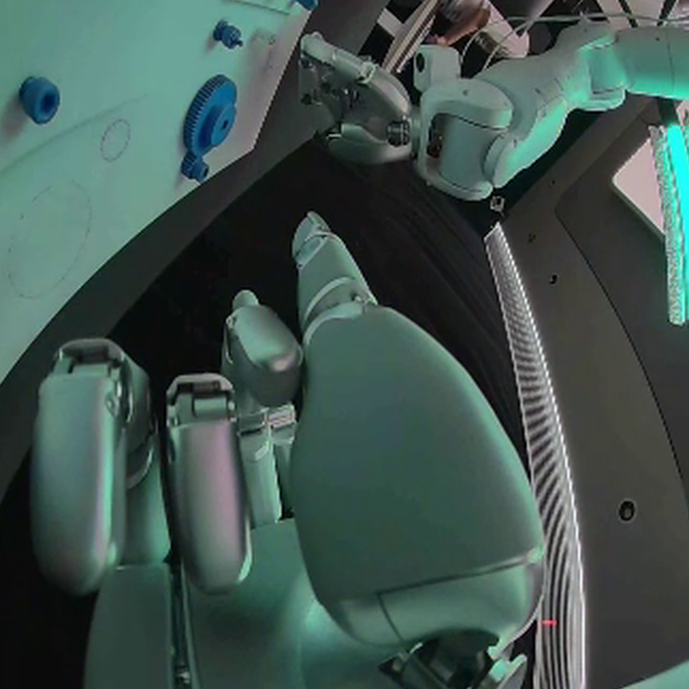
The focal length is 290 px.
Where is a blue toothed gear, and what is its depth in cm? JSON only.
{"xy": [212, 111], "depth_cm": 19.6}
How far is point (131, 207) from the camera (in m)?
0.191
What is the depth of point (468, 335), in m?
1.447
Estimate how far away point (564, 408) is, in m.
1.300
